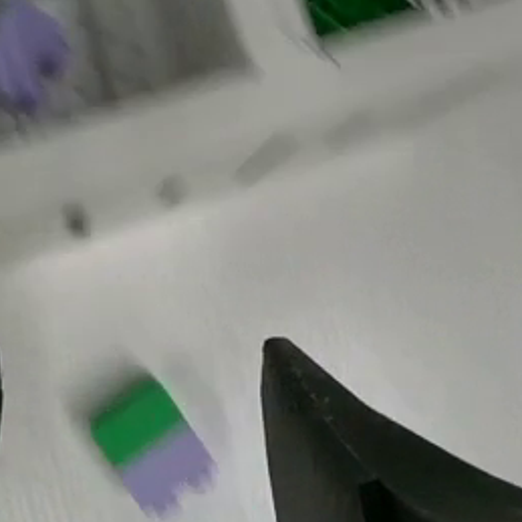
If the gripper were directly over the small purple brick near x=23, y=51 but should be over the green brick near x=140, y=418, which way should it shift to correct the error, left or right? right
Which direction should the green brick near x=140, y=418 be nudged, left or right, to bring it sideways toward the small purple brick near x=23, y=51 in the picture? left
